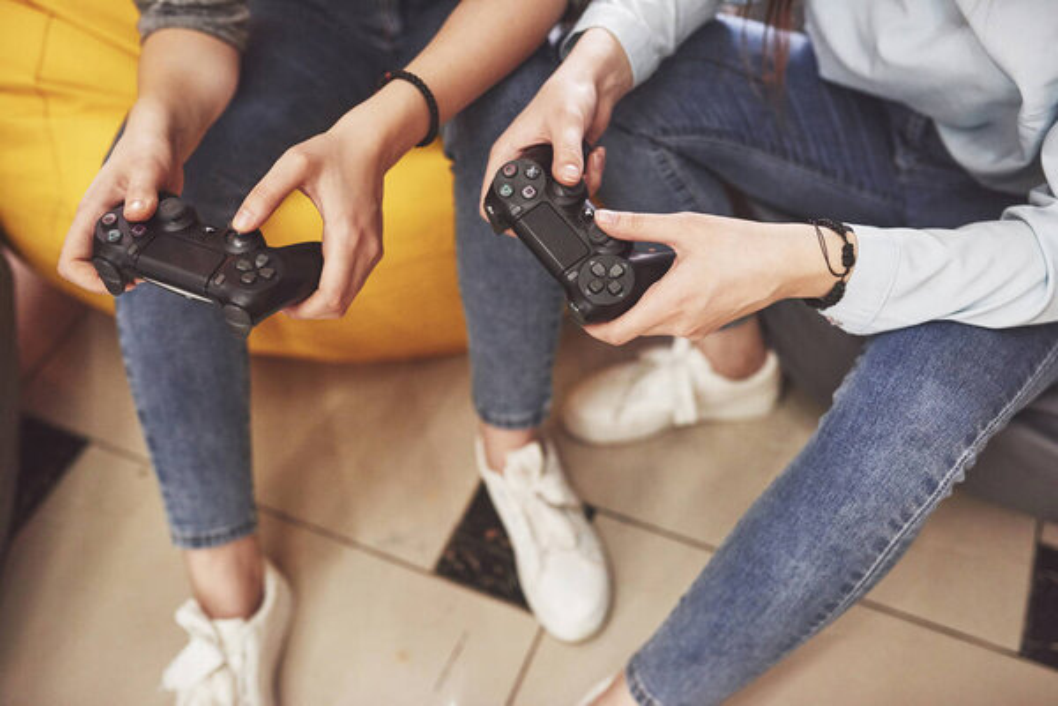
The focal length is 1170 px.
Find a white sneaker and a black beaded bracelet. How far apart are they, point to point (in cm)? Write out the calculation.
White sneaker: at (665, 396), depth ≈ 118.9 cm
Black beaded bracelet: at (831, 269), depth ≈ 82.3 cm
Offset in the image plane ≈ 12.6 cm
Depth offset = 118.9 − 82.3 = 36.6 cm
Straight-line distance = √(offset in the image plane² + depth offset²) = √(12.6² + 36.6²) = 38.7 cm
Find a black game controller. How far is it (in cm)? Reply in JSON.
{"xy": [205, 262], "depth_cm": 78.5}
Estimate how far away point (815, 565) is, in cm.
84.2
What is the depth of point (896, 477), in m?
0.823
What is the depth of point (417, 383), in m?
1.255
